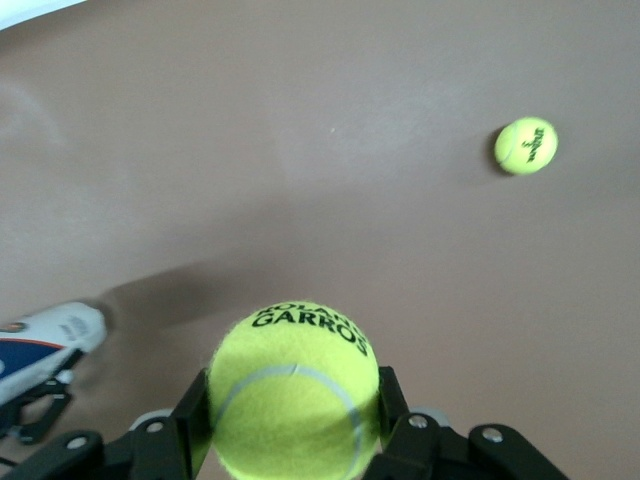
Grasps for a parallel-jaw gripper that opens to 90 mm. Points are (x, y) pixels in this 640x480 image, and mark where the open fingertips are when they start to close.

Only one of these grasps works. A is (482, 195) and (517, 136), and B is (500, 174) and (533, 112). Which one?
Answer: B

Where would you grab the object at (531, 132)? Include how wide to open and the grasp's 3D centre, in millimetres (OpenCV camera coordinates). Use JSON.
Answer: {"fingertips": [[521, 111], [523, 182]], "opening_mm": 87, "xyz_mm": [252, -119, 484]}

